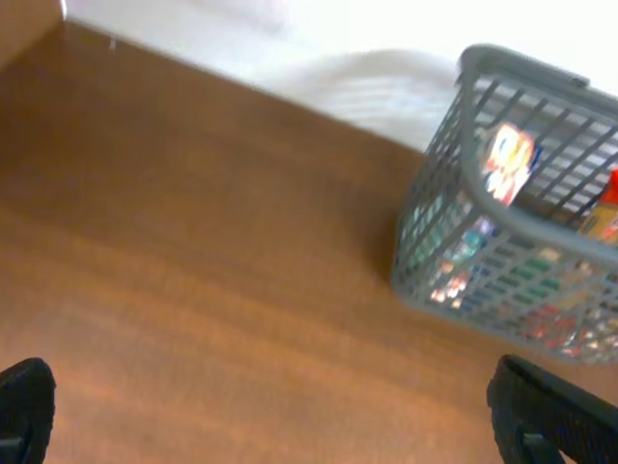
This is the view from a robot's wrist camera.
the spot at (x=589, y=96) vs the spot at (x=446, y=196) nearer camera: The spot at (x=446, y=196).
the spot at (x=106, y=415) vs the spot at (x=550, y=370) nearer camera: The spot at (x=106, y=415).
the spot at (x=408, y=36) vs the spot at (x=59, y=226) nearer camera: The spot at (x=59, y=226).
